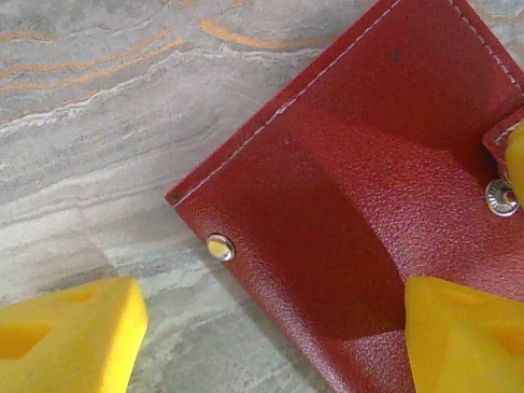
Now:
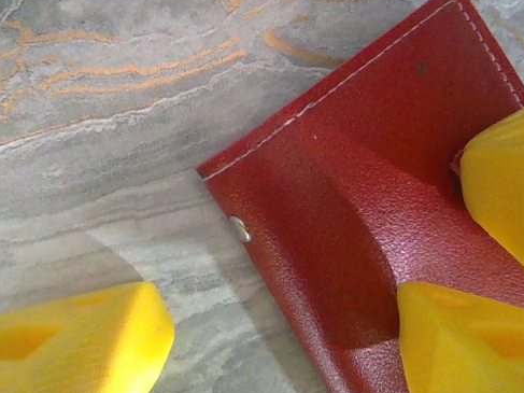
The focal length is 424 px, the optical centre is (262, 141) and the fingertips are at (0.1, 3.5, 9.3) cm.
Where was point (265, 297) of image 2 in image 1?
[213, 282]
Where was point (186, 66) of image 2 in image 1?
[123, 58]
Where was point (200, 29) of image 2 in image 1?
[136, 22]
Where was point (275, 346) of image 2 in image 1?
[226, 329]
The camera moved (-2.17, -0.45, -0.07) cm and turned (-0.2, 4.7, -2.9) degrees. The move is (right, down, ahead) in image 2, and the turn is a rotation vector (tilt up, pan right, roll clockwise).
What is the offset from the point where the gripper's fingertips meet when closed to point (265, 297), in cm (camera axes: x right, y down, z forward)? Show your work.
Match in image 1: (213, 282)
Lens distortion: small
Corrected for the turn = (213, 282) rotated by (0.2, -4.7, 2.9) degrees = (170, 279)
Disparity in x = 170 - 265 = -95 px
Pixels from centre = 170 - 262 = -92 px
Depth = (focal length * move right - pixels from centre * move ahead) / disparity = (424 * (-2.17) - (-92) * (-0.07)) / (-95) = (-920.08 - 6.44) / (-95) = -926.52 / (-95) = 9.8 cm
Right of the camera = (x - centre x) * depth / focal length = (265 - 262) * 9.8 / 424 = 0.1 cm
Down from the camera = (y - centre y) * depth / focal length = (297 - 141) * 9.8 / 424 = 3.6 cm
From the fingertips = (right, down, depth) - fingertips = (0.1, 3.6, 9.8) - (0.1, 3.5, 9.3) = (0.0, 0.1, 0.5) cm
Between the fingers? yes
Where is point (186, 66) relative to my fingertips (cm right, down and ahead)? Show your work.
Match in image 1: (123, 58)
Lens distortion: small
Corrected for the turn = (123, 58) rotated by (0.2, -4.7, 2.9) degrees = (88, 46)
Disparity in x = 88 - 186 = -98 px
Pixels from centre = 88 - 262 = -174 px
Depth = (focal length * move right - pixels from centre * move ahead) / disparity = (424 * (-2.17) - (-174) * (-0.07)) / (-98) = (-920.08 - 12.18) / (-98) = -932.26 / (-98) = 9.5 cm
Right of the camera = (x - centre x) * depth / focal length = (186 - 262) * 9.5 / 424 = -1.7 cm
Down from the camera = (y - centre y) * depth / focal length = (66 - 141) * 9.5 / 424 = -1.7 cm
From the fingertips = (right, down, depth) - fingertips = (-1.7, -1.7, 9.5) - (0.1, 3.5, 9.3) = (-1.8, -5.2, 0.2) cm
Between the fingers? no
